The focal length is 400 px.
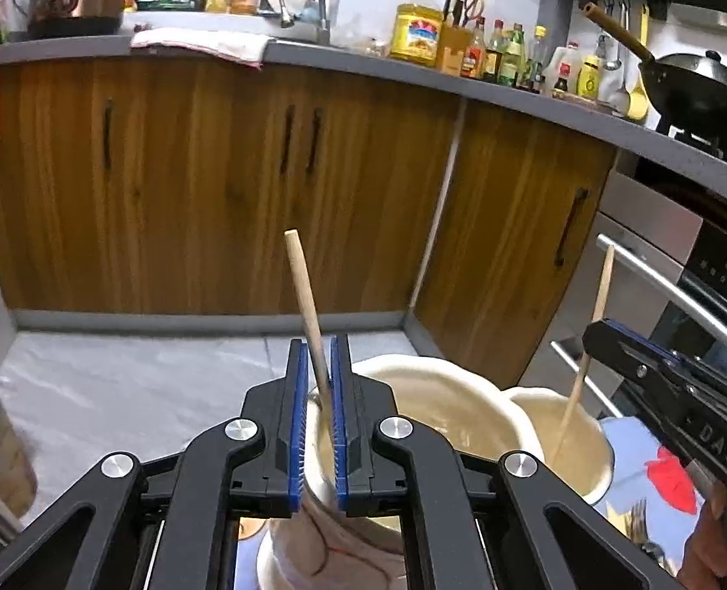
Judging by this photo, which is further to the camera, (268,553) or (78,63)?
(78,63)

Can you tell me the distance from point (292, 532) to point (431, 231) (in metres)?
1.056

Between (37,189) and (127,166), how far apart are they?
9.70 inches

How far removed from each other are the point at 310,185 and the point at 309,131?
0.133 metres

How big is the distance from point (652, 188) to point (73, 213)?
1166 mm

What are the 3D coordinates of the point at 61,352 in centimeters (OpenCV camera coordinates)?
(-81.5, 18.4, 86.8)

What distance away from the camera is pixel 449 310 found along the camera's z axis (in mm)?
1063

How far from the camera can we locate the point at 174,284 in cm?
95.0

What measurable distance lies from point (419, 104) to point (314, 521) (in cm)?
96.3

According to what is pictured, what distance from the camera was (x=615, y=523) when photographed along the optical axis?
0.812 feet

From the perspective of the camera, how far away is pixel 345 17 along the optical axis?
115.5 cm

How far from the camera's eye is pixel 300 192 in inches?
36.44

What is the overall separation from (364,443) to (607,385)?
67.6 centimetres

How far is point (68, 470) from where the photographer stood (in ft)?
2.033

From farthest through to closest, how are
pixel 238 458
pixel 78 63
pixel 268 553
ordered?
pixel 78 63, pixel 268 553, pixel 238 458

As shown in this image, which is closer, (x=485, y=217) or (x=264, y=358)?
(x=485, y=217)

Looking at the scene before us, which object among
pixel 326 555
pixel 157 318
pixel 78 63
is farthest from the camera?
pixel 157 318

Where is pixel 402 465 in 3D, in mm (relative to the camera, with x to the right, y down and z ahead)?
(8, 34, 75)

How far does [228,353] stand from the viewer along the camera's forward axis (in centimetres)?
106.8

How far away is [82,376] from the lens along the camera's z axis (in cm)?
83.2

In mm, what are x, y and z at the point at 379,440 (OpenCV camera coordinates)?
(4, 30, 78)

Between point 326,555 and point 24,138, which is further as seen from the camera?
point 24,138

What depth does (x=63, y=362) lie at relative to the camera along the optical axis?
846mm
